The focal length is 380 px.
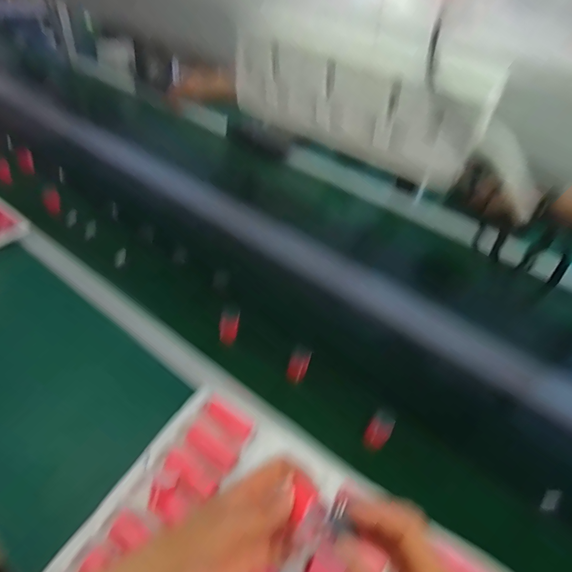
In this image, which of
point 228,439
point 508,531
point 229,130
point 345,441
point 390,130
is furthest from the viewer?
point 229,130

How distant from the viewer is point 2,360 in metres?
0.668

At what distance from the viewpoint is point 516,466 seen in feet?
2.272

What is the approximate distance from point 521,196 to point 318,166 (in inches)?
38.75

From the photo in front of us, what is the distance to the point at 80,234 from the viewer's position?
782mm

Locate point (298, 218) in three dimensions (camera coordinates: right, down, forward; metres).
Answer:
(0.042, -0.246, 1.432)

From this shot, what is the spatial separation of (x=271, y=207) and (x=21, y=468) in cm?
107.8

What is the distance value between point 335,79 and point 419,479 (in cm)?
77.7

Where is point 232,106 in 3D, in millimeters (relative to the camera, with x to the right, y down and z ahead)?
(-171, -555, 1199)

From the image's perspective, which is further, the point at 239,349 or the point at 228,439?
the point at 239,349

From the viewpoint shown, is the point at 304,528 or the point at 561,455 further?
the point at 561,455

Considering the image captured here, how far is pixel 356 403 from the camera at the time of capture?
0.923 metres

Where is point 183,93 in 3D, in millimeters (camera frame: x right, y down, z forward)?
(-364, -674, 1345)

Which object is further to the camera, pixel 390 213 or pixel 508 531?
pixel 390 213

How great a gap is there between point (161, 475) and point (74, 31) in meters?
1.675

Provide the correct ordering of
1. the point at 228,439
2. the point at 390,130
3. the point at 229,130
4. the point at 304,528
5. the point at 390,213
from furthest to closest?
the point at 229,130, the point at 390,213, the point at 228,439, the point at 304,528, the point at 390,130

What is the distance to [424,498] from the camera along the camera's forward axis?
2.452 ft

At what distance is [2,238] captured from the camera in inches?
28.23

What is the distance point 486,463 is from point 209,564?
0.612m

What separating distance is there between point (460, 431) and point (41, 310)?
0.852m

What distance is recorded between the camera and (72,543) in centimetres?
40.7

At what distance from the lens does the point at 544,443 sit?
0.689m

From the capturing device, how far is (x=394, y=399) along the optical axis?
89.2cm
